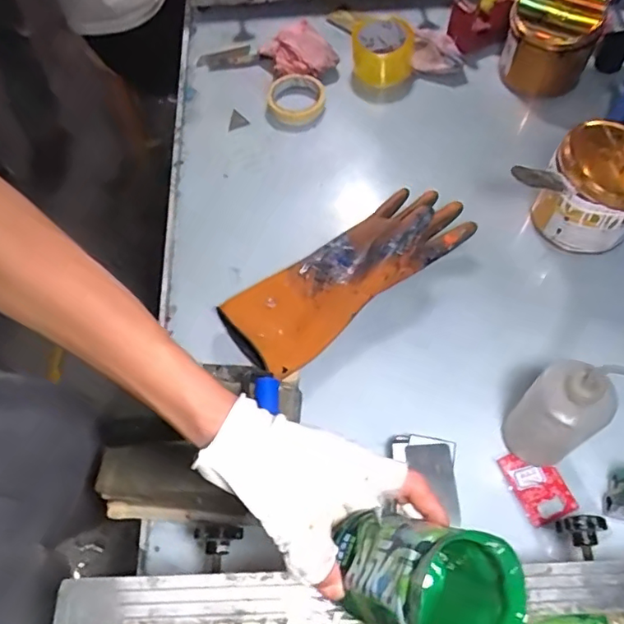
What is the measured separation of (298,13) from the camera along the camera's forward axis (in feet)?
3.442

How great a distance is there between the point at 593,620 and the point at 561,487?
16.9 cm

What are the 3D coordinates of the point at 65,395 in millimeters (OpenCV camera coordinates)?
(-304, 103, 688)

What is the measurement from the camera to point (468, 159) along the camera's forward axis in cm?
96.6

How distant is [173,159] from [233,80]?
190 mm

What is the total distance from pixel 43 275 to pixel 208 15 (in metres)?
0.922

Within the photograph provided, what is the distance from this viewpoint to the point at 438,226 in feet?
2.483

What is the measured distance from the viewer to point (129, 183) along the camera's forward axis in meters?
1.948

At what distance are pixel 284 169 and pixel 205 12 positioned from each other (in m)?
0.473

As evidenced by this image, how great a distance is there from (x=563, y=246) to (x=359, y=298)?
12.18 inches

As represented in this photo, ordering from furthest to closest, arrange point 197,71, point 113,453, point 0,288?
point 197,71
point 113,453
point 0,288

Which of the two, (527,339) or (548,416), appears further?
(527,339)

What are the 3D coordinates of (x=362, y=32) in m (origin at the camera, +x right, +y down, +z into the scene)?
(0.090, -0.493, 0.971)

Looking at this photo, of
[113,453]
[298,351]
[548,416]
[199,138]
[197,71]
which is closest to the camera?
[548,416]

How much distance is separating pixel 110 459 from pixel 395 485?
35.2 cm

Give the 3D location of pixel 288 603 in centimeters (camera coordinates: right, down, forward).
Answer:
(-1.8, 22.8, 43.0)

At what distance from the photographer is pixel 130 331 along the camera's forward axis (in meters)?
0.355

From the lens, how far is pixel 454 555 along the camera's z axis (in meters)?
0.346

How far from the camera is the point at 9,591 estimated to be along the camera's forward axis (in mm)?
477

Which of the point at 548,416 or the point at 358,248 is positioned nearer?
the point at 548,416

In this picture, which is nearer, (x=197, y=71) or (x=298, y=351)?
(x=298, y=351)

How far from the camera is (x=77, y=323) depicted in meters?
0.350

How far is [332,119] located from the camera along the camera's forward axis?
96.6 centimetres
